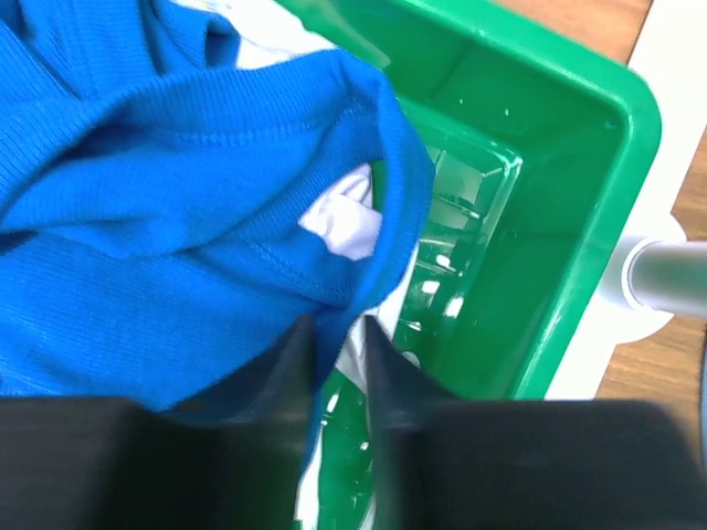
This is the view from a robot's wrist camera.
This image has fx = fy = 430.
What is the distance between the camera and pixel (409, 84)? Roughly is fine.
159 millimeters.
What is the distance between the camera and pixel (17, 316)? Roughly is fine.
116 millimeters.
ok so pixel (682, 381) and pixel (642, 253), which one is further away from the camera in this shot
Pixel (682, 381).
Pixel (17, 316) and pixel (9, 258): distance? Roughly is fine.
16 millimeters.
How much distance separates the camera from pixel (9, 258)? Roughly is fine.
117 millimeters.
